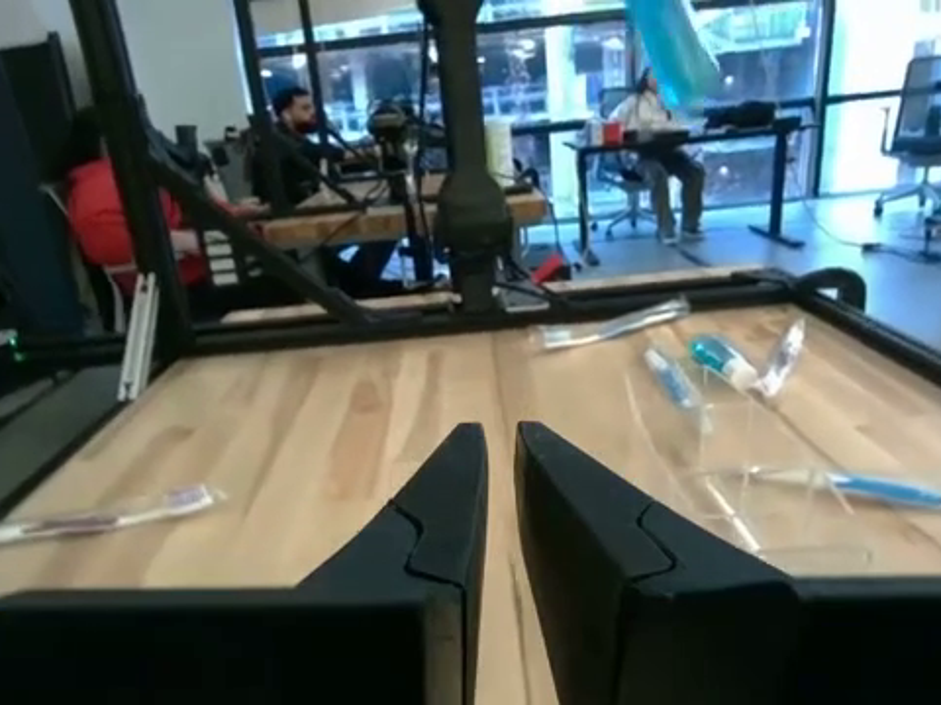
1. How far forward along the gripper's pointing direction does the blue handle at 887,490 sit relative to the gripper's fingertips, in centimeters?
23.3 cm
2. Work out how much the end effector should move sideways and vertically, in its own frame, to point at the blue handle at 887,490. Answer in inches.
10.0 in right, then 6.3 in down
